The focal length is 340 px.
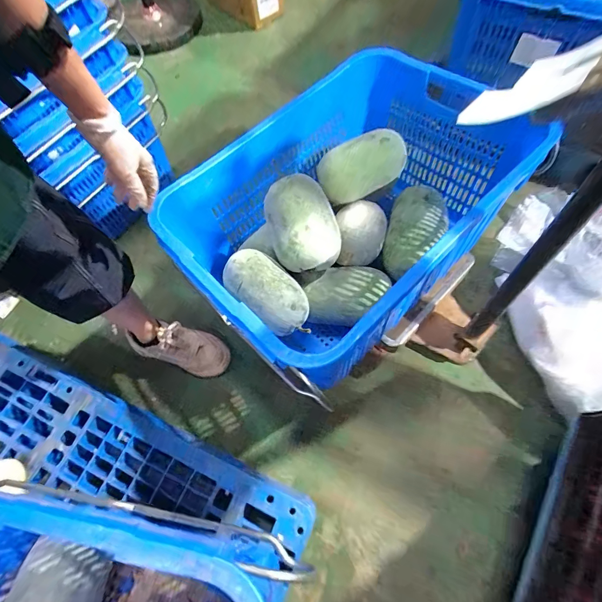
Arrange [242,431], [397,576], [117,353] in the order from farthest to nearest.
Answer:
[117,353]
[242,431]
[397,576]

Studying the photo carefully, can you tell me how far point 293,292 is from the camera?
59.4 centimetres

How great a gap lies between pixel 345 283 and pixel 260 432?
1.249 ft

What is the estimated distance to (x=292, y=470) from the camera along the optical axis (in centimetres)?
71.9

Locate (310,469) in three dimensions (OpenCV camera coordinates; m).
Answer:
(0.020, 0.351, 0.719)

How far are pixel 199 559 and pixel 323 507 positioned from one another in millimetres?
452

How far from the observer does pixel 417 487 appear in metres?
0.685

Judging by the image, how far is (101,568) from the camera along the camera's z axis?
0.480m

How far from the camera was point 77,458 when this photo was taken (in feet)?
2.060

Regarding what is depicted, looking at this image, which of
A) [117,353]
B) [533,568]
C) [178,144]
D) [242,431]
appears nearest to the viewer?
[533,568]

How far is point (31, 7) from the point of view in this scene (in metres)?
0.315

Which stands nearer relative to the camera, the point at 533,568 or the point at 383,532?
the point at 533,568

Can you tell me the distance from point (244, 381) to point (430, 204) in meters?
0.559

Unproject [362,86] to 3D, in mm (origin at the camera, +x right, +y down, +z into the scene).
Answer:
(126, -436, 699)

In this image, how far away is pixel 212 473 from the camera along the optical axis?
0.594 metres

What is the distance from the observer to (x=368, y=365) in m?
0.800

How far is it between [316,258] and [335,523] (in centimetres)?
51.5

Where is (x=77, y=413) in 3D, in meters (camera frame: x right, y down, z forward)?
(-0.431, 0.217, 0.663)

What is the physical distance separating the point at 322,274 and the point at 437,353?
311 mm

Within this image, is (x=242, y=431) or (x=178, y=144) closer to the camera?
(x=242, y=431)

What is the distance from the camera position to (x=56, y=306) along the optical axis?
0.568 meters

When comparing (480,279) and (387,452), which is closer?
(387,452)

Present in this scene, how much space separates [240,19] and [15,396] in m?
1.542
